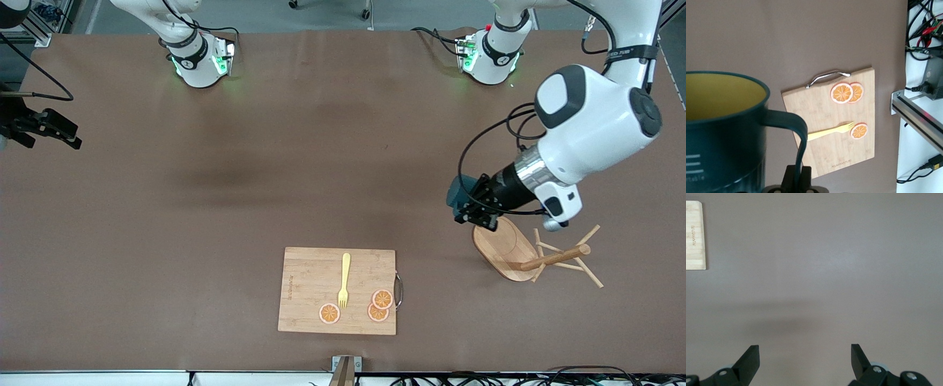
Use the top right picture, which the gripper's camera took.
Q1. What is the Euclidean distance between the surface at x=701, y=191 and the surface at x=762, y=102 in inches? Roughly is fine. Return JSON.
A1. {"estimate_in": 2}

Q2. What is the Euclidean distance between the cup at x=700, y=153 and the surface at x=788, y=47 in inches? Roughly is fine. Return JSON.
A2. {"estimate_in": 15}

Q3. What is the Euclidean distance between the surface at x=924, y=97 and the surface at x=757, y=63 in inches? Roughly is fine. Return JSON.
A3. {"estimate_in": 21}

Q4. What is the Euclidean distance between the surface at x=821, y=189 and the surface at x=694, y=147 in inches? Roughly is fine. Return JSON.
A4. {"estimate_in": 3}

Q5. whether the surface at x=757, y=63 is farther from the viewer than the cup at x=700, y=153
Return JSON.
A5. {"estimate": true}

Q6. Need depth of the surface at x=821, y=189 from the camera. I need it in inches. Roughly is fine. Return JSON.
A6. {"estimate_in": 5}

Q7. Looking at this photo, is the surface at x=694, y=147 farther from the camera than the surface at x=762, y=102? Return JSON.
A7. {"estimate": false}

